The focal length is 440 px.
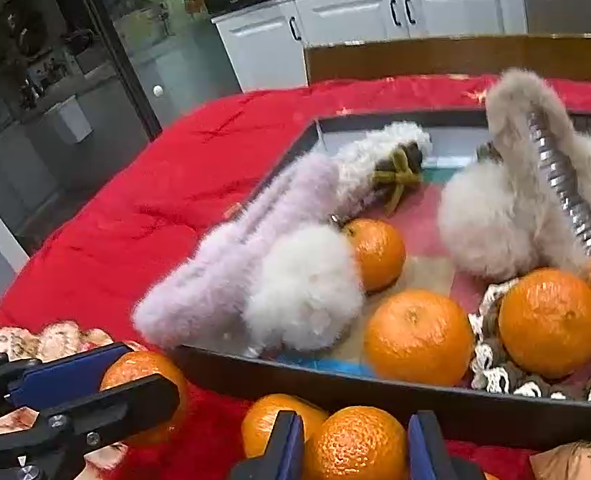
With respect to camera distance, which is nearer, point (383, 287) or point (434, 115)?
point (383, 287)

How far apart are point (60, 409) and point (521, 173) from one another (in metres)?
0.20

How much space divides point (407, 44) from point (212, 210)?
435 millimetres

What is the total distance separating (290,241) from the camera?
18.5 cm

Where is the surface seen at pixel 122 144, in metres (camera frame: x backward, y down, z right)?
(-2.455, -0.592, -1.030)

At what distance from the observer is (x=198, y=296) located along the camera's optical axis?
18.1cm

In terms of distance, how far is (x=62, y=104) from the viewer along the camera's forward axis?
2.41 meters

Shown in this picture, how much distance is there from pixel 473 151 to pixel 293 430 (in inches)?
9.61

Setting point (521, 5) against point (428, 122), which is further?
point (521, 5)

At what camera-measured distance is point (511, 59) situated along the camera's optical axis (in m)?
0.54

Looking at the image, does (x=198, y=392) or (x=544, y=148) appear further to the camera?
(x=198, y=392)

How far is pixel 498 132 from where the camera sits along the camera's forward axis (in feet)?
0.57

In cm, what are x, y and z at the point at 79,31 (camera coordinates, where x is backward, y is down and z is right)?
(-291.1, -169.6, -173.3)

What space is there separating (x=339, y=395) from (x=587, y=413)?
0.09 m

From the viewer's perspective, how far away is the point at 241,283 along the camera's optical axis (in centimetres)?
18.1

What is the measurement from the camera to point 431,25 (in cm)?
142.4

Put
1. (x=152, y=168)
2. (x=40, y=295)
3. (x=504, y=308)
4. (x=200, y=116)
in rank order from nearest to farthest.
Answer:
(x=504, y=308) → (x=40, y=295) → (x=152, y=168) → (x=200, y=116)

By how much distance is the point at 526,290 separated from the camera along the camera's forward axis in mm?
143

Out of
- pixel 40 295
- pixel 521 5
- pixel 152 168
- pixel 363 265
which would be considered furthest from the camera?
pixel 521 5

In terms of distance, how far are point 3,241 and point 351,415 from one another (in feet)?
4.89

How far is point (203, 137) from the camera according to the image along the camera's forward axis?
508mm

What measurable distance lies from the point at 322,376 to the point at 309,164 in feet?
0.35

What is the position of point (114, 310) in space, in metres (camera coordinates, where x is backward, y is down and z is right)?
(-0.299, 0.047, -0.133)
